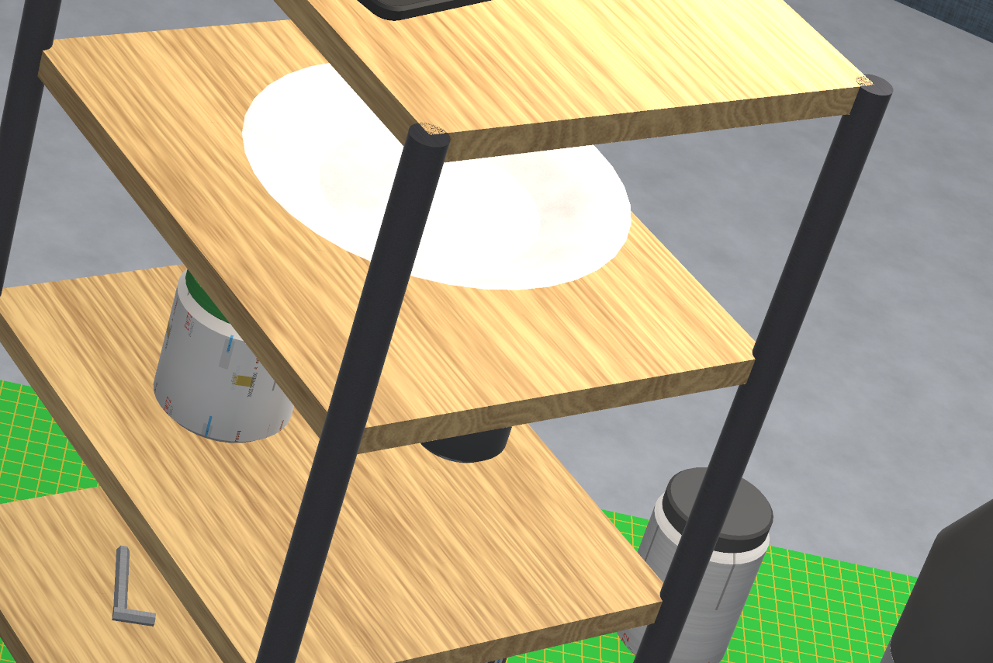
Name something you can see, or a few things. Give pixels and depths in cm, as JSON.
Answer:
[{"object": "plate", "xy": [473, 203], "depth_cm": 169.2}]

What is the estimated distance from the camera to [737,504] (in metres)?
1.965

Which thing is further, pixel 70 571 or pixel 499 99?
pixel 70 571

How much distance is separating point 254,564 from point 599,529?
0.731ft

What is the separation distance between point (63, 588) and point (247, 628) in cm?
29.0

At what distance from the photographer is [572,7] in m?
1.536

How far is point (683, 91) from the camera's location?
1.495 metres

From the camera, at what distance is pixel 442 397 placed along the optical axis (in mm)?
1542

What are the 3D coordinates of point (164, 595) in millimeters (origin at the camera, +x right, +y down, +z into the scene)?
(-210, 166, 1908)

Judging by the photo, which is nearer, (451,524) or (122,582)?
(451,524)

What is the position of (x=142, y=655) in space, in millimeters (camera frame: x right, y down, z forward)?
(-218, 199, 1858)

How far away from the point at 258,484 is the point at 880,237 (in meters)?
2.192

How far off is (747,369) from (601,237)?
110mm

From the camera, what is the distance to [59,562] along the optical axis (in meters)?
1.908

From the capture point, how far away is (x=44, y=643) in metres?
1.844

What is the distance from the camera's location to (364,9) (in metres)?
1.478

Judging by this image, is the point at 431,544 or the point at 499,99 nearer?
the point at 499,99

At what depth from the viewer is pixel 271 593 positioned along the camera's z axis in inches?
65.37
